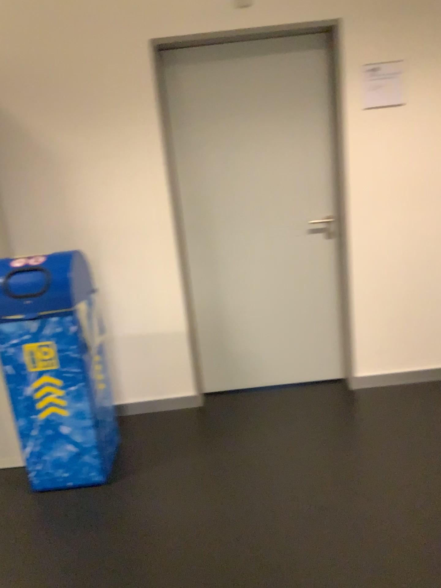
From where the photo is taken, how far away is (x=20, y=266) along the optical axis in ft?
7.02

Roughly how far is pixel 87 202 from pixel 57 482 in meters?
1.41

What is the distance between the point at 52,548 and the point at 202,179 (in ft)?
6.27

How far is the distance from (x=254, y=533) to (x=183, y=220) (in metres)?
1.64

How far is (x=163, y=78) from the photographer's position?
2.56 metres

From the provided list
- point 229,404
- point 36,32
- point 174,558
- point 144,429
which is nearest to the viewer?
point 174,558

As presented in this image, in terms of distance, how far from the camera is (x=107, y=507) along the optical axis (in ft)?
7.09

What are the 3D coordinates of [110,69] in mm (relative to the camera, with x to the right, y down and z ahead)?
(-546, -1094, 2467)

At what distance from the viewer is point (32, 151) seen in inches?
101

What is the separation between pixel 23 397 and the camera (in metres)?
2.26

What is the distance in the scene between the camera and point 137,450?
255cm

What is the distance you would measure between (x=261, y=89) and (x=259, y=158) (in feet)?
1.17

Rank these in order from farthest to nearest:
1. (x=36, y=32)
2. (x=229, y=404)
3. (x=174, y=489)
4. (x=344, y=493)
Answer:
(x=229, y=404) → (x=36, y=32) → (x=174, y=489) → (x=344, y=493)

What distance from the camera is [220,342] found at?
9.90 ft

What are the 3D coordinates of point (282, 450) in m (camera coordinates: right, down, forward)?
(0.31, 0.80, 2.44)

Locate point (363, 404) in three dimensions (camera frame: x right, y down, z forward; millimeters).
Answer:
(805, 655, 2768)

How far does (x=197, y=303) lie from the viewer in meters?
2.95

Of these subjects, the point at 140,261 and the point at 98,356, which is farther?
the point at 140,261

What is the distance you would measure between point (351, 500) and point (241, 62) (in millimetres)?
2183

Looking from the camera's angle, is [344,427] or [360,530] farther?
[344,427]

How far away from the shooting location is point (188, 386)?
2943 millimetres

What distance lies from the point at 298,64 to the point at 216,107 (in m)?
0.49

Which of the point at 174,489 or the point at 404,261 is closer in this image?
the point at 174,489
